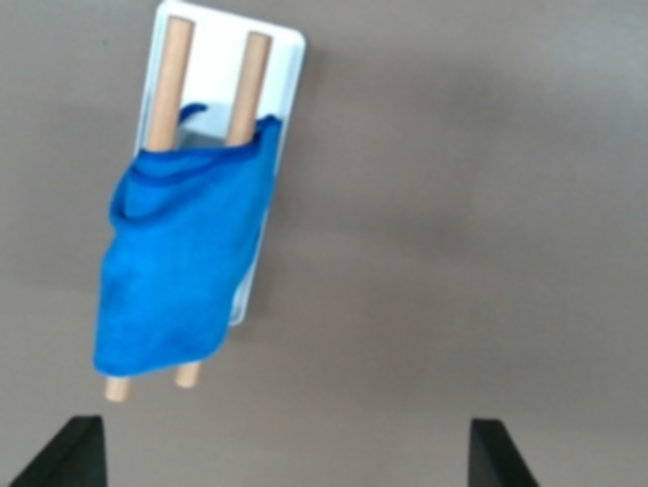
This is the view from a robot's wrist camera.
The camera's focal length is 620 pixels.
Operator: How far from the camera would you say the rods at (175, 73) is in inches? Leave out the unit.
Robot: 12.7
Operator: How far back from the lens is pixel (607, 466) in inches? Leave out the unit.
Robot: 24.0
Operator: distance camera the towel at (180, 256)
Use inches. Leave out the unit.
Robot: 14.3
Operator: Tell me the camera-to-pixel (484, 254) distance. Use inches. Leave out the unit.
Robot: 20.5
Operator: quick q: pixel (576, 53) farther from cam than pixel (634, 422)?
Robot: nope
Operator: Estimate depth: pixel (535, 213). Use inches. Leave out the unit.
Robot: 20.1
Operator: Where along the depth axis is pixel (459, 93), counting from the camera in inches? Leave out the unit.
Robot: 18.6
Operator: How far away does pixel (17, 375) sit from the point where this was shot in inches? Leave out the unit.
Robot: 21.0
